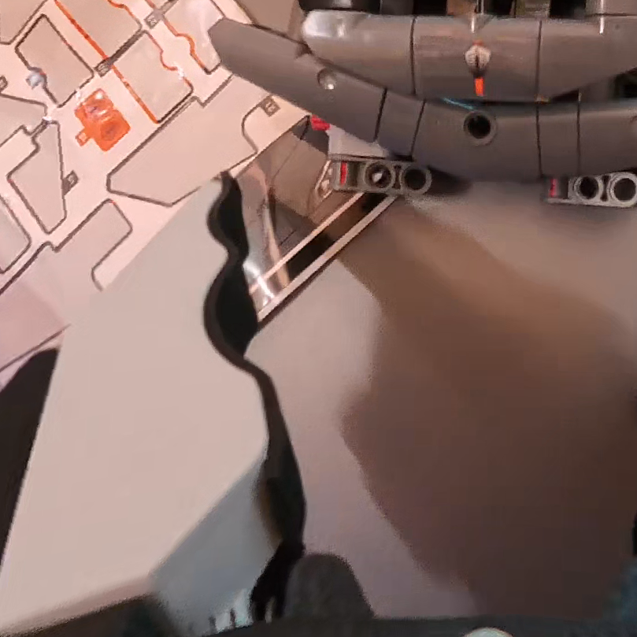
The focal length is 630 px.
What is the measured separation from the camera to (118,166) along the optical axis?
18.4 centimetres

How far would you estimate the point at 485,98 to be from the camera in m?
0.11

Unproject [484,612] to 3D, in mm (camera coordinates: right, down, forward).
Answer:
(42, 69, 156)

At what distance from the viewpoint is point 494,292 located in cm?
14.9

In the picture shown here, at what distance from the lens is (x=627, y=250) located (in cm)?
13.5

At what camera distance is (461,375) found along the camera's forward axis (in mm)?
154

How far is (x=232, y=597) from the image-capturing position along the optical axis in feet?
0.26

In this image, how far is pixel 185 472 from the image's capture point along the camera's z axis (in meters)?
0.08

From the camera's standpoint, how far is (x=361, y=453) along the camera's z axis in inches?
6.52

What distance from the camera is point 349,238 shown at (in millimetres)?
162
